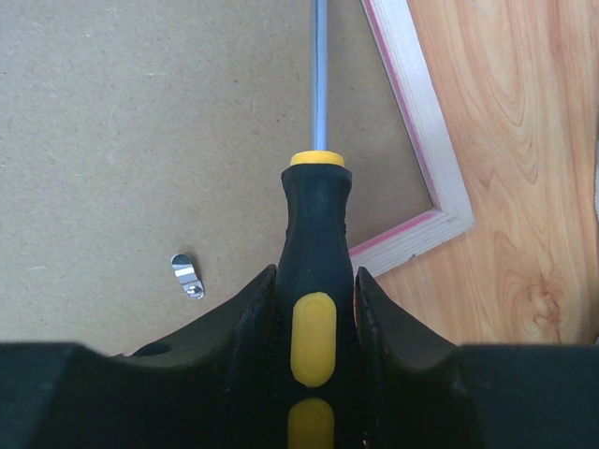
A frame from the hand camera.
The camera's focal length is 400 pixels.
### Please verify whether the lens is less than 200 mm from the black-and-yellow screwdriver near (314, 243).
yes

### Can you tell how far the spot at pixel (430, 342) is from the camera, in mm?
About 79 mm from the camera.

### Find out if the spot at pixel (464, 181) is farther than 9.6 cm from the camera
yes

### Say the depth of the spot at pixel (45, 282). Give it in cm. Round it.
It's about 17 cm away.

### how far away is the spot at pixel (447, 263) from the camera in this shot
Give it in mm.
205 mm from the camera.

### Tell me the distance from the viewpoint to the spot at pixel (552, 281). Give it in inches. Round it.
About 9 in from the camera.

